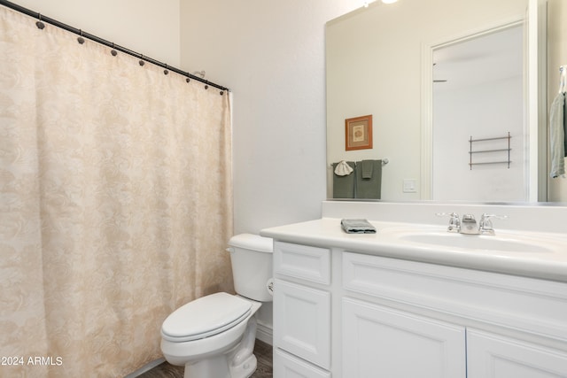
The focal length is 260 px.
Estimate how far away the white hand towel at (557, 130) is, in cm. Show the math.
Opposite edges: (559, 93), (555, 178)
Physical span ≈ 31.0 cm
Span in the image = √((559 - 555)² + (178 - 93)²) = 85 px
Distance from the camera = focal length · physical span / span in the image = 260 · 31.0 / 85 = 94.8 cm
